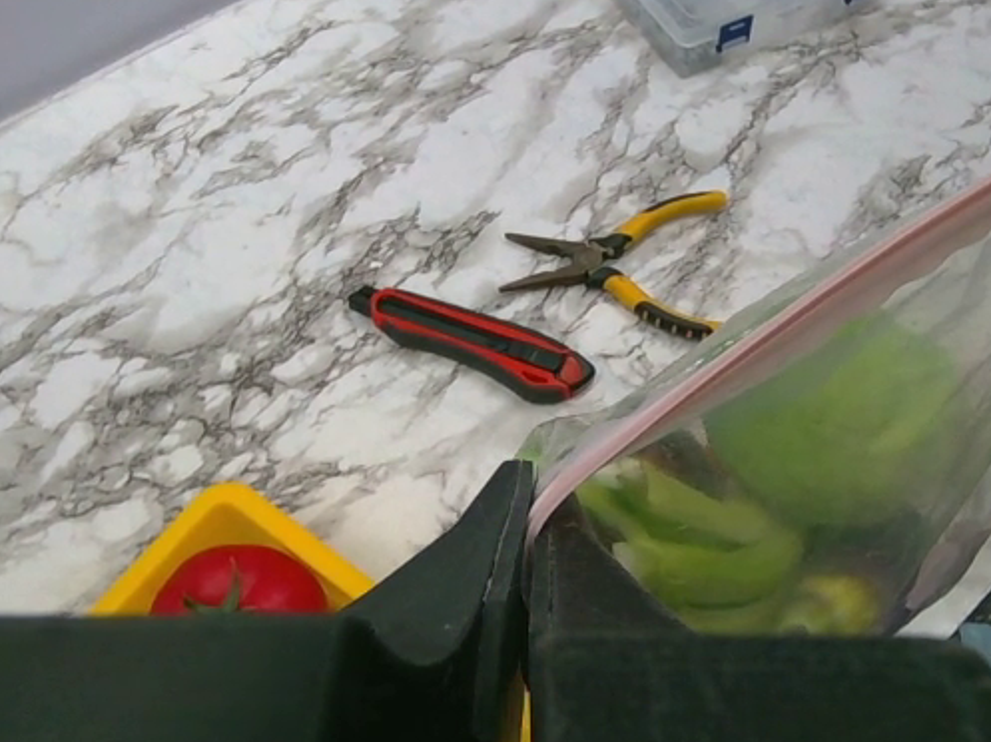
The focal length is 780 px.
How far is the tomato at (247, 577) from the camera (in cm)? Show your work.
Real size ≈ 6.7 cm
Edge pixels: (168, 579), (315, 577)
Apparent size = √((315 - 168)² + (579 - 577)²) = 147 px
Distance from the camera = focal length × real size / apparent size = 780 × 6.7 / 147 = 35.6 cm
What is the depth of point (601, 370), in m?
0.477
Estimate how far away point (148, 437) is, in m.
0.464
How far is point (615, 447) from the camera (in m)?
0.114
